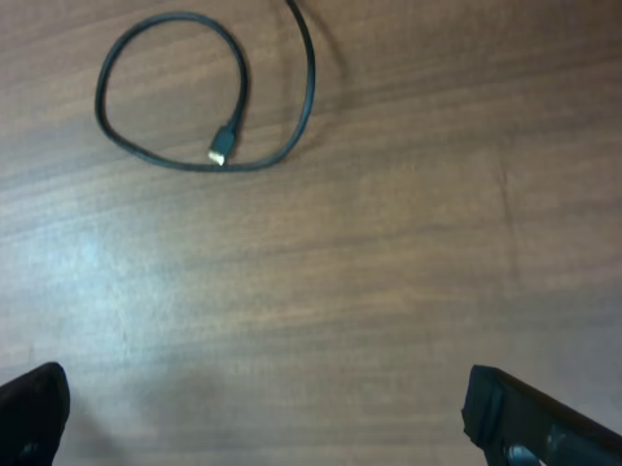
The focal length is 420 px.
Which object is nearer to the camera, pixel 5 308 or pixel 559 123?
pixel 559 123

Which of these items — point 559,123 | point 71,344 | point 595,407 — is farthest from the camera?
point 71,344

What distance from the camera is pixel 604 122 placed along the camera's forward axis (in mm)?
291

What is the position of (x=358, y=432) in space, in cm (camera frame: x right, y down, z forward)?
(3.1, 13.4, 28.5)

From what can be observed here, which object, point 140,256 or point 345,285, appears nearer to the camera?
point 345,285

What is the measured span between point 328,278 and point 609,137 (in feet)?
0.673

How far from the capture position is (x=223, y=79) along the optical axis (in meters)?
0.333

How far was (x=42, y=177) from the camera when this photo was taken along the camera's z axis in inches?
13.58

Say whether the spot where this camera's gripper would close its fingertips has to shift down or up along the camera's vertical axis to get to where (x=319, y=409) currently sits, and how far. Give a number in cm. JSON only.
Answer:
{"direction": "down", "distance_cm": 8.7}

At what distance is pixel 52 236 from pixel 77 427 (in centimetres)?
15.6

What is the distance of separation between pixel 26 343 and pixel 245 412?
0.195 metres

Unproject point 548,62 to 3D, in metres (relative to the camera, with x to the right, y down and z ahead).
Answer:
(0.162, -0.117, 0.301)

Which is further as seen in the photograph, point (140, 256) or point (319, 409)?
point (140, 256)

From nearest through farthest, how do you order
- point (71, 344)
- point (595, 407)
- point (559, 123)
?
point (595, 407)
point (559, 123)
point (71, 344)

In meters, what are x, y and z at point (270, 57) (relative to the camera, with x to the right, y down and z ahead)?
(-0.033, -0.139, 0.330)

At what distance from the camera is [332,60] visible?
32.2cm

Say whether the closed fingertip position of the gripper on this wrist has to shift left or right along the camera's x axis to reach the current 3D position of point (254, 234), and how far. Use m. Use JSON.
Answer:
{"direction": "left", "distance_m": 0.034}

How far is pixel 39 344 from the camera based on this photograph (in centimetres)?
32.5

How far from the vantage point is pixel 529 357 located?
27.8 centimetres

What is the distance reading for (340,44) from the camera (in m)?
0.323

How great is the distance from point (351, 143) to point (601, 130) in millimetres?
161

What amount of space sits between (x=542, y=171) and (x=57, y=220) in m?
0.372

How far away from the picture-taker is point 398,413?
0.930 ft

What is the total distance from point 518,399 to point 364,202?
230 mm

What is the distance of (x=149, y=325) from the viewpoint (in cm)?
31.4

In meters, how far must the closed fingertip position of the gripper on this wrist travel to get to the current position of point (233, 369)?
0.222

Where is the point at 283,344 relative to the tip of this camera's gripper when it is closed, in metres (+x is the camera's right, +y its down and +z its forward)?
(-0.011, 0.045, 0.205)
